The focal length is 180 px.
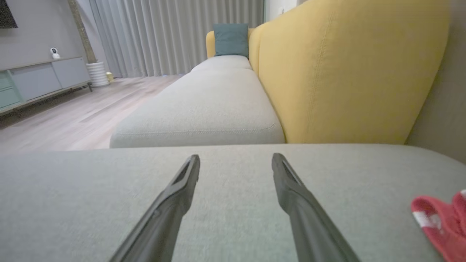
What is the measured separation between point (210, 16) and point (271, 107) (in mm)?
3193

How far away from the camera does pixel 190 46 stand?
326.1cm

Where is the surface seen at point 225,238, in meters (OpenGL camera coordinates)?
(-0.008, -0.096, -0.184)

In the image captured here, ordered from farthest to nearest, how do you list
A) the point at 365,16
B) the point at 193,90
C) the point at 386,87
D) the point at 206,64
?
the point at 206,64 → the point at 193,90 → the point at 386,87 → the point at 365,16

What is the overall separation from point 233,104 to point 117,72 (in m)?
3.85

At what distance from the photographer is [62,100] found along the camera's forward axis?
2.33 meters

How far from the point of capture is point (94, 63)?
2839mm

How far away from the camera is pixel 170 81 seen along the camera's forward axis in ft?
9.84

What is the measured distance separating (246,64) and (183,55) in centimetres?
213.5

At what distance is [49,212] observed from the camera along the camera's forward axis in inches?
8.76

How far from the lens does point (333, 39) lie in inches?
14.20

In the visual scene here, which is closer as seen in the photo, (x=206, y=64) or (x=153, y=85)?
(x=206, y=64)

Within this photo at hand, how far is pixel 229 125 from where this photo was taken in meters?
0.53

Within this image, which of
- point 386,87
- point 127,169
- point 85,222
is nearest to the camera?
point 85,222

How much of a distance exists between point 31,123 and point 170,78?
2.02m

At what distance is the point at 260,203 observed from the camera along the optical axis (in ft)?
0.73

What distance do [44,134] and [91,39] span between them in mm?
2457

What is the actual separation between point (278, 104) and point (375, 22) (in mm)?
361

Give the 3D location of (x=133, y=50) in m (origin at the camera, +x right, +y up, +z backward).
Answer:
(-1.851, 1.774, -3.283)

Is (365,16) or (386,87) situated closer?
(365,16)

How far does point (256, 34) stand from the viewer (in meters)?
1.57

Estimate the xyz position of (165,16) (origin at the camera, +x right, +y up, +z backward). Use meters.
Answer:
(-1.175, 2.219, -3.028)

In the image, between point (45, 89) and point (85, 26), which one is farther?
point (85, 26)
